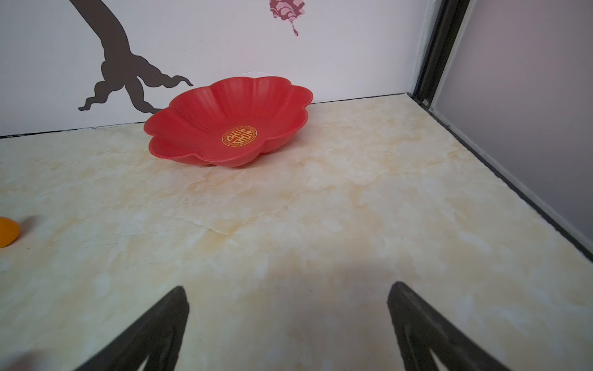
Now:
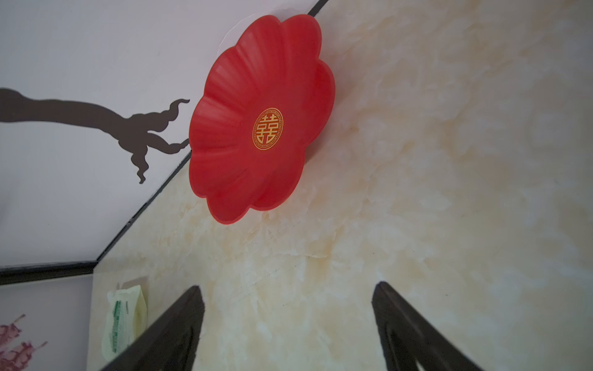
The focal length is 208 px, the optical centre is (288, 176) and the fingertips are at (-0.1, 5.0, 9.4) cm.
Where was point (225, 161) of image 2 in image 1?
[188, 134]
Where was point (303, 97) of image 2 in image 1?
[279, 132]
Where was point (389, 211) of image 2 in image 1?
[298, 219]
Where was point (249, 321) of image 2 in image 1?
[89, 270]
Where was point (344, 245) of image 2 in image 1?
[249, 230]
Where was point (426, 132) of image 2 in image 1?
[344, 185]
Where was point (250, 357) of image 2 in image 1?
[51, 312]
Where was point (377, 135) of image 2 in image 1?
[314, 174]
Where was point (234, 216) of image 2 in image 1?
[174, 155]
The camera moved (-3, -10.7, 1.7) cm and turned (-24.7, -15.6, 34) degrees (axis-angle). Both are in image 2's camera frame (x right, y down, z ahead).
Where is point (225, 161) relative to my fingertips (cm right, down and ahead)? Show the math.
Same point in image 1: (188, 134)
Lens distortion: small
Corrected for the turn = (188, 134) rotated by (24.7, 15.6, -34) degrees = (208, 95)
Parallax in y = 95 − 161 = -66 px
Pixels from centre = 95 − 176 = -81 px
Depth = (focal length × move down − pixels from centre × move ahead) ÷ parallax = (208 × (-10.7) − (-81) × 1.7) ÷ (-66) = (-2225.6 − (-137.7)) ÷ (-66) = -2087.9 ÷ (-66) = 31.6 cm
Right of the camera = (x − centre x) × depth ÷ focal length = (225 − 288) × 31.6 ÷ 208 = -9.6 cm
Down from the camera = (y − centre y) × depth ÷ focal length = (161 − 176) × 31.6 ÷ 208 = -2.3 cm
From the fingertips = (right, down, depth) − fingertips = (-9.6, -2.3, 31.6) − (-0.1, 5.0, 9.4) = (-9.5, -7.3, 22.2) cm
Between the fingers? no
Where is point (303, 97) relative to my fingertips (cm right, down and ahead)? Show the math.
Same point in image 1: (279, 132)
Lens distortion: small
Corrected for the turn = (279, 132) rotated by (24.7, 15.6, -34) degrees = (279, 25)
Parallax in y = 25 − 97 = -72 px
Pixels from centre = 25 − 176 = -151 px
Depth = (focal length × move down − pixels from centre × move ahead) ÷ parallax = (208 × (-10.7) − (-151) × 1.7) ÷ (-72) = (-2225.6 − (-256.7)) ÷ (-72) = -1968.9 ÷ (-72) = 27.3 cm
Right of the camera ≈ 2.0 cm
Down from the camera ≈ -9.8 cm
From the fingertips = (right, down, depth) − fingertips = (2.0, -9.8, 27.3) − (-0.1, 5.0, 9.4) = (2.1, -14.8, 17.9) cm
Between the fingers? no
